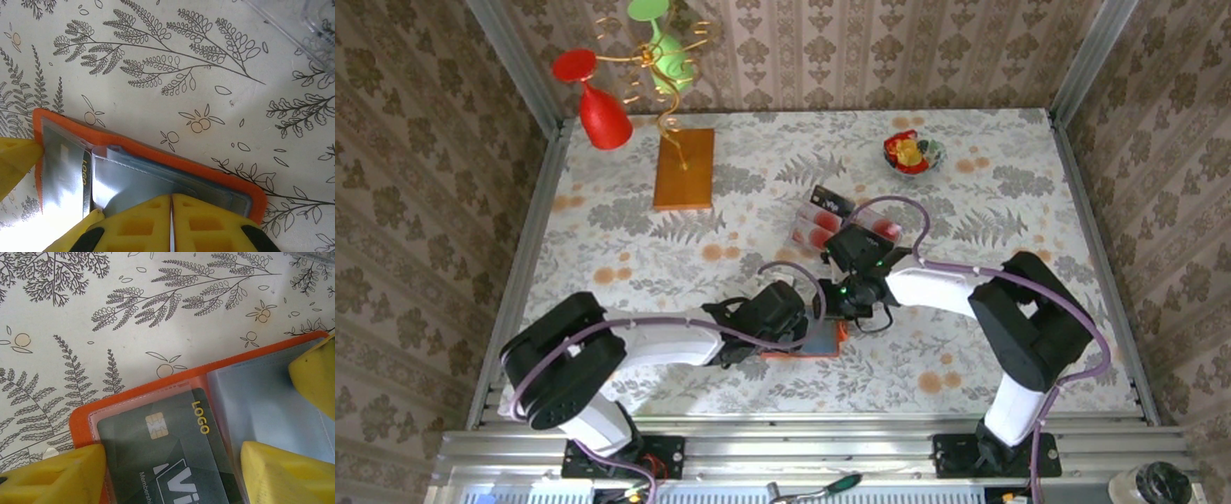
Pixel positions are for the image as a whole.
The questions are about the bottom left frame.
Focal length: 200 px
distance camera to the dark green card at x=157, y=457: 9.1 centimetres
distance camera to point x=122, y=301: 10.9 centimetres
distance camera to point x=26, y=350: 10.2 centimetres
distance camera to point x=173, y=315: 11.1 centimetres
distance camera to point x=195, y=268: 11.5 centimetres
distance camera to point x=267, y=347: 11.2 centimetres
